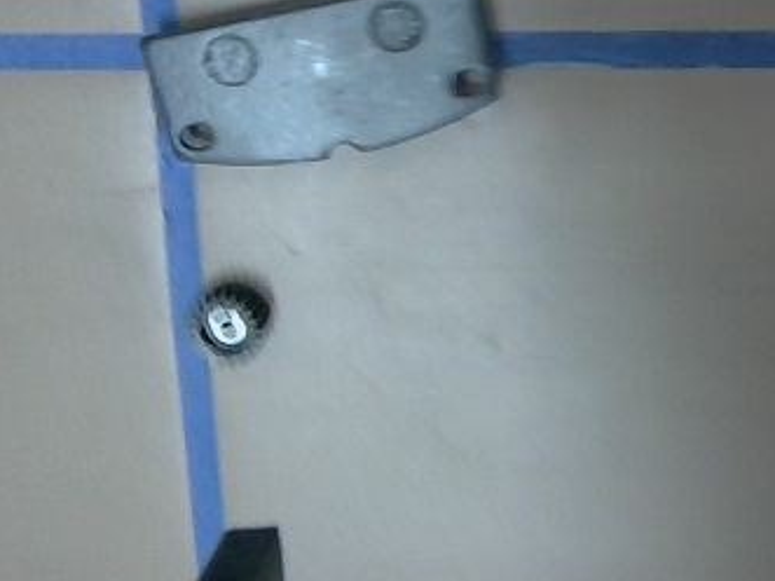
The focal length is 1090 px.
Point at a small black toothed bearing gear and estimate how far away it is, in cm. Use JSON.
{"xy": [232, 315], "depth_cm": 30.7}
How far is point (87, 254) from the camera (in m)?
0.31
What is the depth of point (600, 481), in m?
0.33
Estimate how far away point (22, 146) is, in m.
0.30
